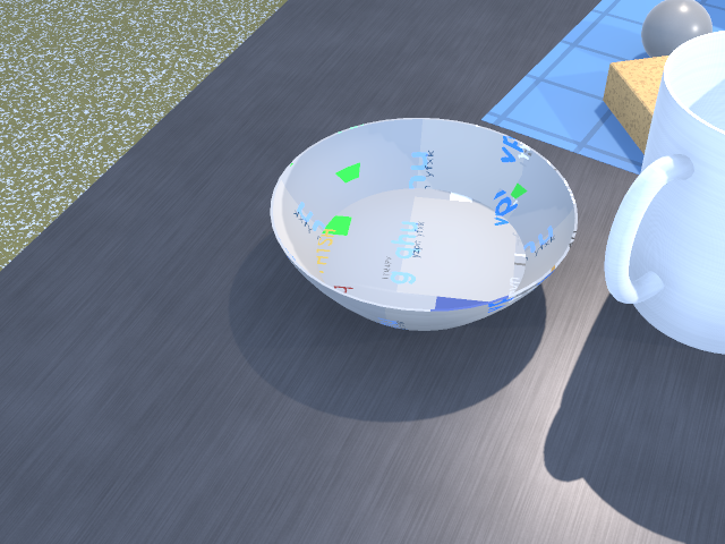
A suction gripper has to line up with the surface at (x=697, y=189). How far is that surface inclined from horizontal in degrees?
90 deg
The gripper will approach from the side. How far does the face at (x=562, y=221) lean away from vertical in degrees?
29 deg
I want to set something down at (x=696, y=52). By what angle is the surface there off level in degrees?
90 deg
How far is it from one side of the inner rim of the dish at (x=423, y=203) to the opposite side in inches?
5.6 in
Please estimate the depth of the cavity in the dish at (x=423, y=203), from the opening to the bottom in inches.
1.2 in
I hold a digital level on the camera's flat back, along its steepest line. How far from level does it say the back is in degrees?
47 deg
